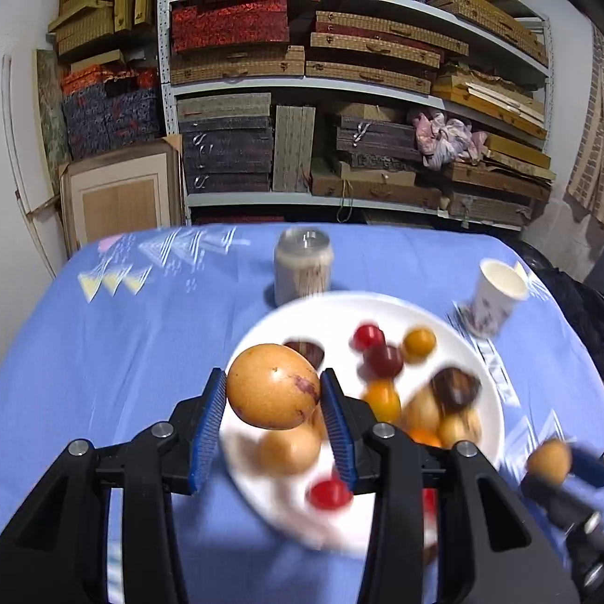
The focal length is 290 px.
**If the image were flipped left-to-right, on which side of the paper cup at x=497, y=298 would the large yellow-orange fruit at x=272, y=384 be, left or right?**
Right

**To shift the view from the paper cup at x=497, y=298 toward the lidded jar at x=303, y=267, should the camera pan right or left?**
Left

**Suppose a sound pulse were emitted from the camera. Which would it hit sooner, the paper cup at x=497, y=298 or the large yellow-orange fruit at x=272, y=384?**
The large yellow-orange fruit

